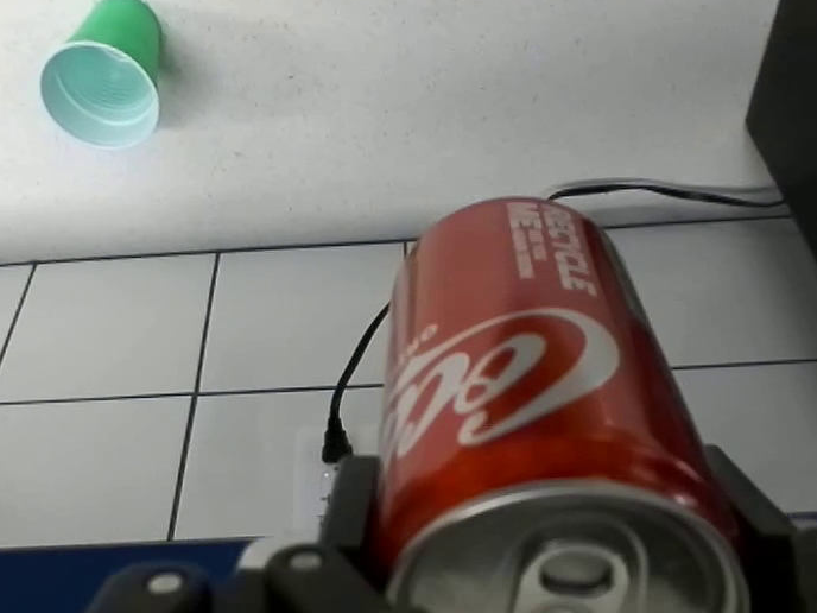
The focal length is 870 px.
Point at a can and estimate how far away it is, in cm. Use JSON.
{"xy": [552, 536], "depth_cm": 12.5}
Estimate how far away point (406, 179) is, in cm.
86.6
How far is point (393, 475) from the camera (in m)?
0.137
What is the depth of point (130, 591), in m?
0.116
